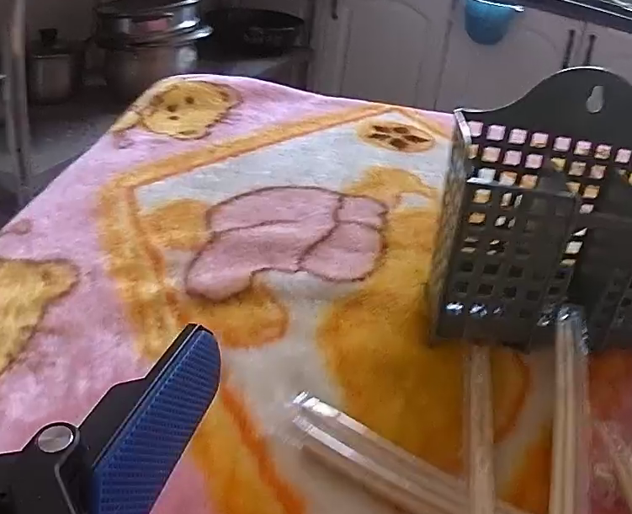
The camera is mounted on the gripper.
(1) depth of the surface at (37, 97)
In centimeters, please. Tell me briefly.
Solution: Measured from the camera, the surface at (37, 97) is 92.3cm away.
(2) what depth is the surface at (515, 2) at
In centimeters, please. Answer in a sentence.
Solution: Seen from the camera, the surface at (515, 2) lies at a depth of 132.5cm.
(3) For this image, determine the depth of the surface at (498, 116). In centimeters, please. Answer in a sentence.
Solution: The image puts the surface at (498, 116) at a depth of 29.2cm.
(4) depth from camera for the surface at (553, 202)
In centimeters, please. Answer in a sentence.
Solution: The image puts the surface at (553, 202) at a depth of 24.2cm.
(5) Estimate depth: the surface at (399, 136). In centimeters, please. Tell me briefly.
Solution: The surface at (399, 136) sits 58.2cm from the camera.
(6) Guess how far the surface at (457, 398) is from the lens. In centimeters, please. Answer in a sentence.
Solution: The surface at (457, 398) has a depth from the camera of 26.3cm.
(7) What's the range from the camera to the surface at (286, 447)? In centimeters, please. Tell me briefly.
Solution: Measured from the camera, the surface at (286, 447) is 23.4cm away.
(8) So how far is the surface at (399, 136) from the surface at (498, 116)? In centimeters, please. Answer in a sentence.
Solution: The actual distance between the surface at (399, 136) and the surface at (498, 116) is close to 29.5cm.
